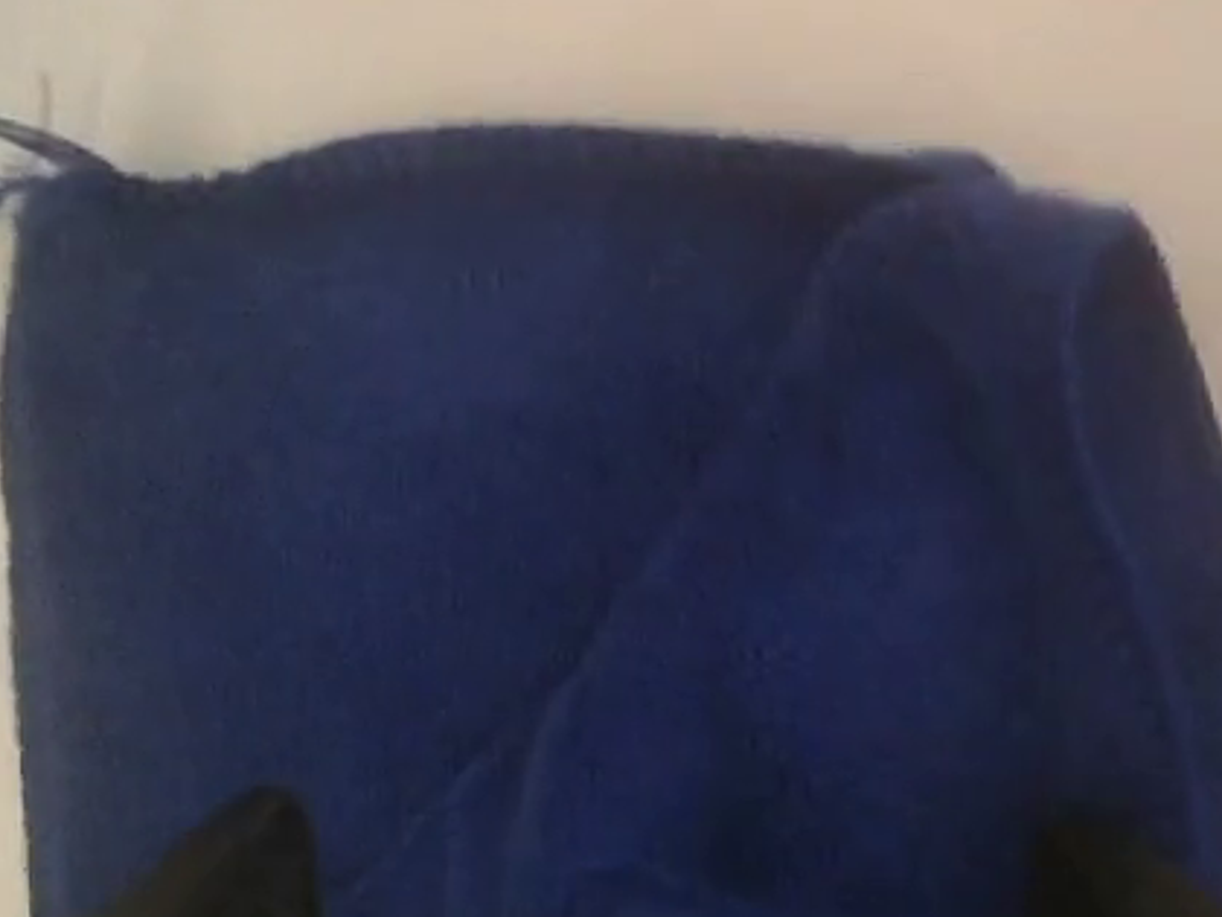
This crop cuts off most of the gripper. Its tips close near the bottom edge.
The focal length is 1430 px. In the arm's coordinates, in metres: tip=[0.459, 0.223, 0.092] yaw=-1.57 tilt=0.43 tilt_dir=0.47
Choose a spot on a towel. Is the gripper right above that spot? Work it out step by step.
Towel: at (615, 534)
Going straight down, the gripper lands at: (750, 796)
Gap right in the image: about -0.021 m
Gap up in the image: about 0.033 m
Image right, in the arm's axes = (cos(yaw), sin(yaw)) = (cos(-1.57), sin(-1.57)) = (0.001, -1.000)
Image up, in the arm's axes = (-sin(yaw), cos(yaw)) = (1.000, 0.001)
Move = gap right * image right + gap up * image up = -0.021 * (0.001, -1.000) + 0.033 * (1.000, 0.001) = (0.033, 0.021) m
Target = tip + move = (0.459, 0.223) + (0.033, 0.021) = (0.492, 0.244) m
Distance to move = sqrt(0.033^2 + 0.021^2) = 0.039 m
Lined up (within 0.02 m)? 0.039 >= 0.02, so no
